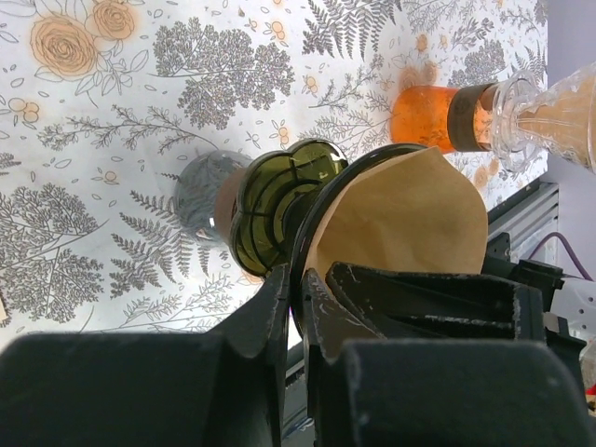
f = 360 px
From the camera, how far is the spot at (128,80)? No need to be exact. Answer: 28 cm
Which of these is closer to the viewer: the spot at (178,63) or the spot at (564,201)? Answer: The spot at (178,63)
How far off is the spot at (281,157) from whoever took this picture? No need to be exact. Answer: 21 cm
